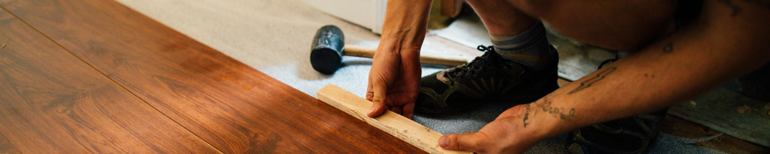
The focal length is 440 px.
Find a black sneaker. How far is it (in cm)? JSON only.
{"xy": [483, 84], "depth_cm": 74.5}
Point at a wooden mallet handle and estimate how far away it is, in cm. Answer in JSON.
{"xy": [422, 55], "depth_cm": 92.0}
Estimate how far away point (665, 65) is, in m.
0.496
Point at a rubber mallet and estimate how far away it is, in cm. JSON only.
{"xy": [338, 48], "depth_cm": 90.6}
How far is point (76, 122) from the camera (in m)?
0.657
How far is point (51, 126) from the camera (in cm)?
64.8
